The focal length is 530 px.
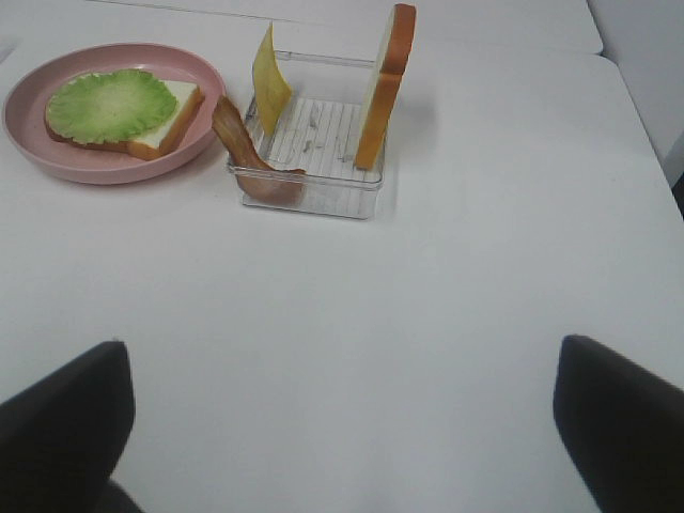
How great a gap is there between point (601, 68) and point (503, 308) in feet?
1.305

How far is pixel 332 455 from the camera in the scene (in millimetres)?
344

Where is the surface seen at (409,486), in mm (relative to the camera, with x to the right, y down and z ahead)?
(42, 155, 334)

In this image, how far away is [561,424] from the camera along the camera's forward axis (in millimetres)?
119

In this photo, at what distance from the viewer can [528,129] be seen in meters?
0.575

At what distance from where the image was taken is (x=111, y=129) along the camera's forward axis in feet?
1.632

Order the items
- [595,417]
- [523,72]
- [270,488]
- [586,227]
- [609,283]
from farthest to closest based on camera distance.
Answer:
[523,72] → [586,227] → [609,283] → [270,488] → [595,417]

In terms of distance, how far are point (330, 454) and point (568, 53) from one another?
22.74 inches

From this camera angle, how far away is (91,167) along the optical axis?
19.42 inches

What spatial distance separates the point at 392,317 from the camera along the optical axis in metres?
0.413

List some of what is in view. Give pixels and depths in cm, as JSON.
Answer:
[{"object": "plate", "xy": [33, 96], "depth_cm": 53.6}]

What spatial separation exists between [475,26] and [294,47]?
24.6 centimetres

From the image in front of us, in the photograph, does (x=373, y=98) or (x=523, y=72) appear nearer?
(x=373, y=98)

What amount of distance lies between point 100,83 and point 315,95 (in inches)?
8.60

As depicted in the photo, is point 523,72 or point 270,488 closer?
point 270,488

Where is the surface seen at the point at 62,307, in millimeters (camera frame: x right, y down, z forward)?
(-210, 53, 406)

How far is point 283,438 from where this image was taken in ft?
1.146

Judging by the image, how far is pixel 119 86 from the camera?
1.767ft
